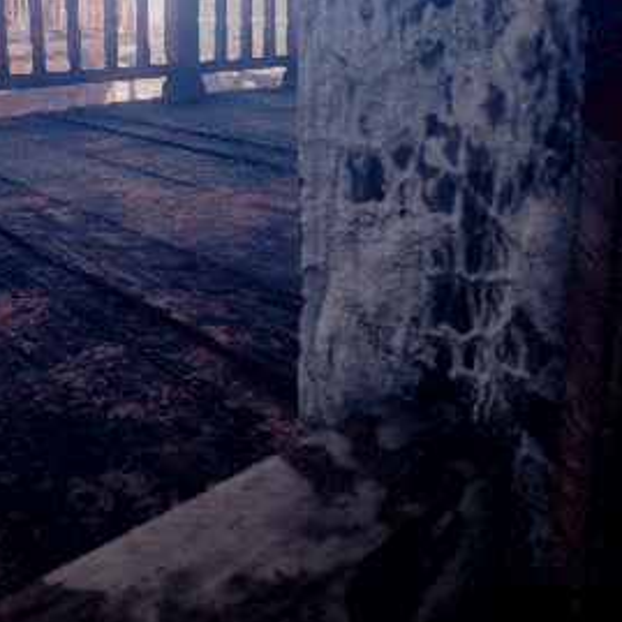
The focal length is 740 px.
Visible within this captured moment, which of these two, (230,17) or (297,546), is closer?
(297,546)

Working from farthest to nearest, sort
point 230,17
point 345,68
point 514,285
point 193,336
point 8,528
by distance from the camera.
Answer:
point 230,17
point 193,336
point 8,528
point 345,68
point 514,285

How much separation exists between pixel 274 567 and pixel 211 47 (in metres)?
25.1

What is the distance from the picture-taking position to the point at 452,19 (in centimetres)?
52

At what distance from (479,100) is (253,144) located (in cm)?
242

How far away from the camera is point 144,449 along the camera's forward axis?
960 mm

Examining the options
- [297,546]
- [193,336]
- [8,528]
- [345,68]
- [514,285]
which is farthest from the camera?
[193,336]

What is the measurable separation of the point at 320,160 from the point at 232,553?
0.32m

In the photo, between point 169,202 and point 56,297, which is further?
point 169,202

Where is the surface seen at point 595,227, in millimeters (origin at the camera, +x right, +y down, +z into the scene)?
(171, -55, 484)

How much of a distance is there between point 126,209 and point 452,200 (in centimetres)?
147

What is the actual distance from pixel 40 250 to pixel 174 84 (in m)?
2.63

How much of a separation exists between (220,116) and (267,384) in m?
2.61

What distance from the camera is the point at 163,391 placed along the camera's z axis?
1.09 metres

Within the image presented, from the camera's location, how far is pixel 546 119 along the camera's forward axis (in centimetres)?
50

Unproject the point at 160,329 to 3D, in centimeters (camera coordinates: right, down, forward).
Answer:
(-26, 3, 128)

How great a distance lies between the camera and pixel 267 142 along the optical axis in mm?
2854

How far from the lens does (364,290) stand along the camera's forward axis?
0.65 metres

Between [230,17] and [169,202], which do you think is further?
[230,17]

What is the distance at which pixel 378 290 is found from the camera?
641 mm

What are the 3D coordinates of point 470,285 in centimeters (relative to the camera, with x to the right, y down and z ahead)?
(11, -2, 58)

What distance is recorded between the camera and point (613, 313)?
49 cm

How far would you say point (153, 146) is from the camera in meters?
2.82
